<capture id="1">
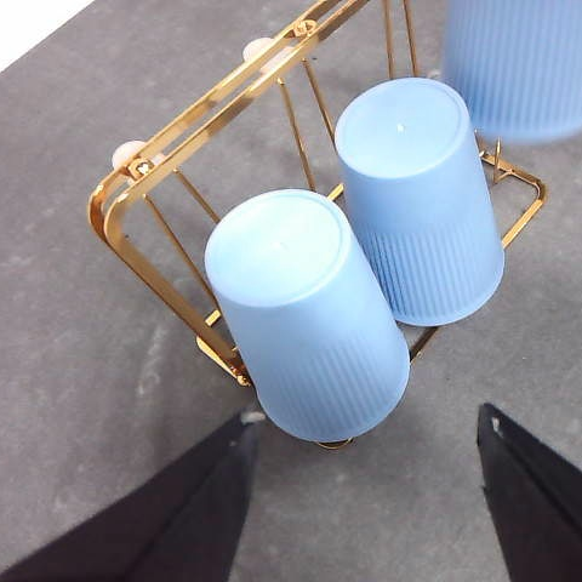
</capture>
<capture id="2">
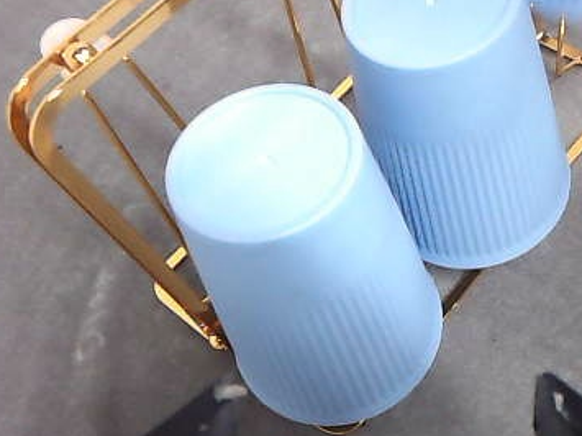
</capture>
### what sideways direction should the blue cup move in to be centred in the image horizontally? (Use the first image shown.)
Left.

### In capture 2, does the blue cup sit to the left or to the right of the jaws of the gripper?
Right.

